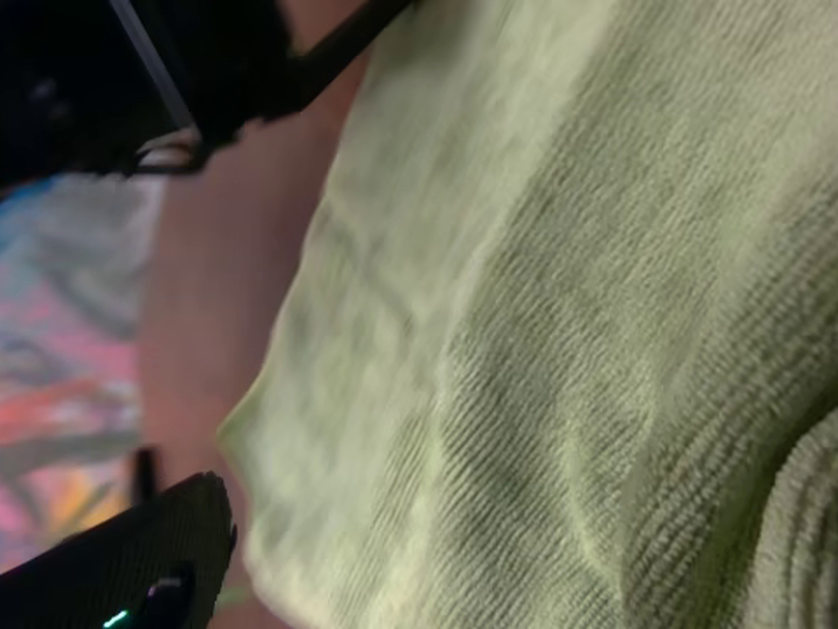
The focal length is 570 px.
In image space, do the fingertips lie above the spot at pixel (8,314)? No.
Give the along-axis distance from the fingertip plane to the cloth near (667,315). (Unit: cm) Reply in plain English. For the fingertips to be even with the cloth near (667,315), the arm must advance 3.3 cm.
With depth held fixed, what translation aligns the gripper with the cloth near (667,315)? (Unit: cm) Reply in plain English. You point straight at the cloth near (667,315) after moving 3.6 cm right and 2.3 cm up.
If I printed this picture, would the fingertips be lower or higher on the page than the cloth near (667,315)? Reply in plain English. In the picture, the fingertips appear lower than the cloth near (667,315).
